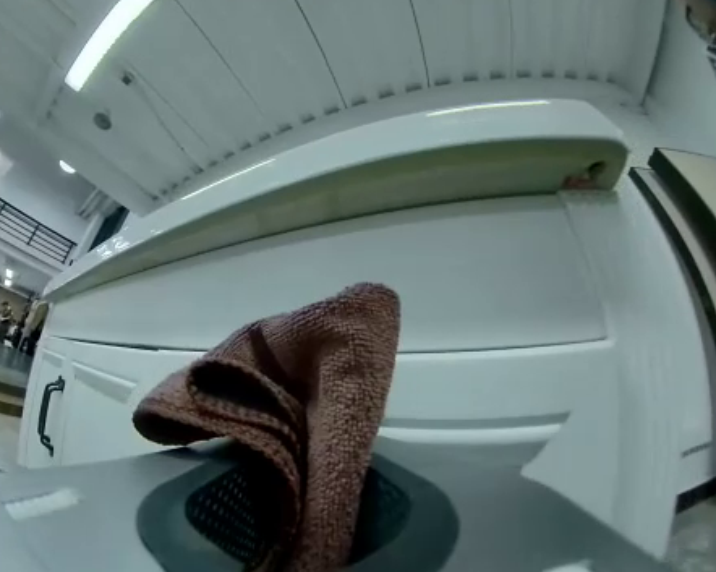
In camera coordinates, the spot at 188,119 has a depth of 72.2 inches.
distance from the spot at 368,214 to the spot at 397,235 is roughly 1.1 inches
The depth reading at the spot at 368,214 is 6.6 inches.
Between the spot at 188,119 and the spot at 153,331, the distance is 110.1 inches.
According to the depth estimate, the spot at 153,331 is 7.1 inches from the camera.
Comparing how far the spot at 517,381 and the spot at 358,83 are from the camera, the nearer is the spot at 517,381.
